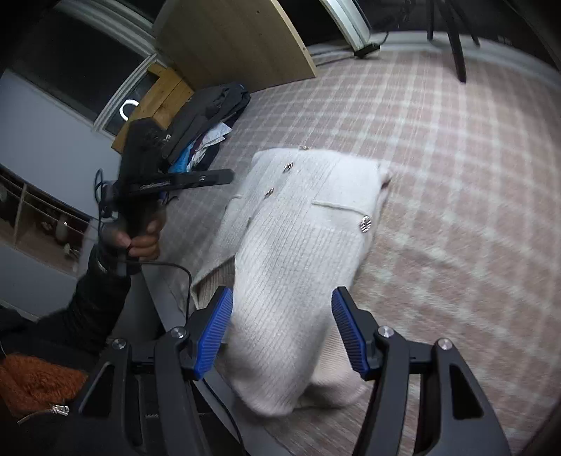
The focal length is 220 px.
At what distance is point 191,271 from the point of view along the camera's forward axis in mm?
360

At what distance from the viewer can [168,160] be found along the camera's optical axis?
0.465 metres

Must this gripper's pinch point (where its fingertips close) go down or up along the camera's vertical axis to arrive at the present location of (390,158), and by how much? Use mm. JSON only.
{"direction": "up", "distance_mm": 122}

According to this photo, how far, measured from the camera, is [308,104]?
35.6 cm

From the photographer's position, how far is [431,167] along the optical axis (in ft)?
0.611

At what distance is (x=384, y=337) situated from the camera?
68 mm

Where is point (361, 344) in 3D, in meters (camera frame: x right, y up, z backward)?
(0.030, -0.043, -0.069)

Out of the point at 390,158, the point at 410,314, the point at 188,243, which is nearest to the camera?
the point at 410,314

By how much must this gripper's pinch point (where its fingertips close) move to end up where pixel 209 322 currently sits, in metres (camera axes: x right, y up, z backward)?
(-0.032, -0.002, 0.047)

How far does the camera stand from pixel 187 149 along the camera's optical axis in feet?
1.551

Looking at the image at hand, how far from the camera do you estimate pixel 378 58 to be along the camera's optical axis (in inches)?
11.83

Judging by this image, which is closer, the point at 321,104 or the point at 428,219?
the point at 428,219

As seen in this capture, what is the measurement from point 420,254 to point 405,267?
0.019 metres

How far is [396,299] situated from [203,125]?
53.1 cm

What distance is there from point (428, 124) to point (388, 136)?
0.199 ft

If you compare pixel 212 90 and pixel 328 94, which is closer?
pixel 328 94

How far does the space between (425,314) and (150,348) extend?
196 millimetres

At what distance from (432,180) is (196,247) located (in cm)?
38.0

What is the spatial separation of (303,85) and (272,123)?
12.9cm

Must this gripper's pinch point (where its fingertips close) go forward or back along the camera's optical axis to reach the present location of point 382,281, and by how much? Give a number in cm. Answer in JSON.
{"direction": "forward", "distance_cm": 5.1}

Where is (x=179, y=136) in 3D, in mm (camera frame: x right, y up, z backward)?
(-257, 239, -462)

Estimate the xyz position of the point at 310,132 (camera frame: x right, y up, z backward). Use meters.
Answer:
(0.047, 0.159, -0.317)

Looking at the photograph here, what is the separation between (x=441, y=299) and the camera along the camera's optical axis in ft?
0.464

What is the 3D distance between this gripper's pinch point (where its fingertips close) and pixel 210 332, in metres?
0.059

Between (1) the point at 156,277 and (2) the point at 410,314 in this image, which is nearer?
(2) the point at 410,314

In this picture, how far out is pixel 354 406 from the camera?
0.134 m

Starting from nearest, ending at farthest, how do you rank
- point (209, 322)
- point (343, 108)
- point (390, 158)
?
point (209, 322) < point (390, 158) < point (343, 108)
